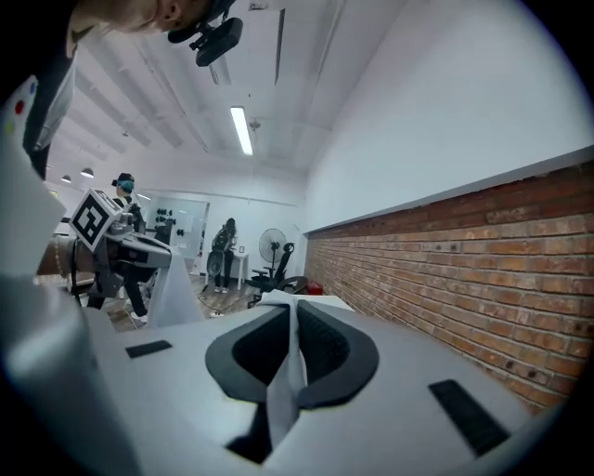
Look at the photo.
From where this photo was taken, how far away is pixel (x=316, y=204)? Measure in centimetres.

247.5 cm

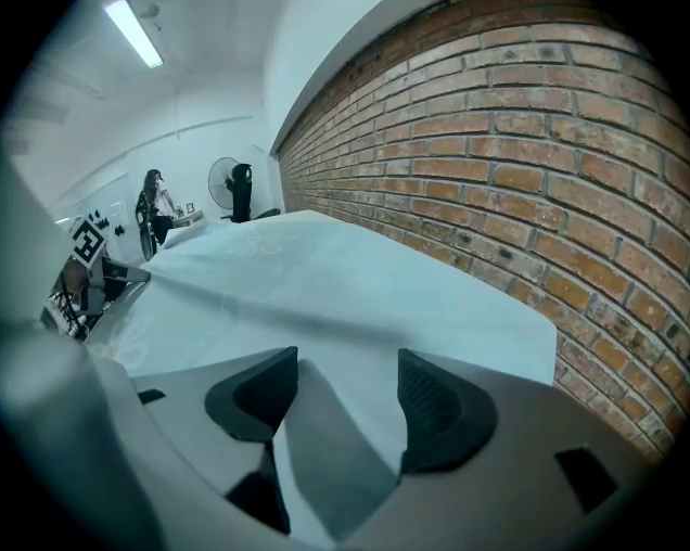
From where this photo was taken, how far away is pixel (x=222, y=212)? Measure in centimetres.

229.0 cm

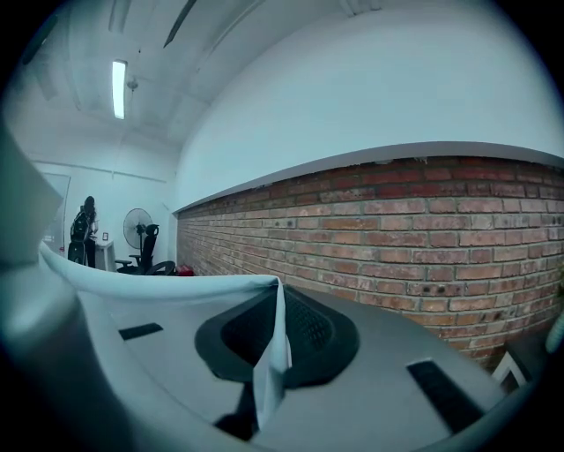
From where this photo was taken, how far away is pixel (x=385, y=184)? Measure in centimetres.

41.3 cm

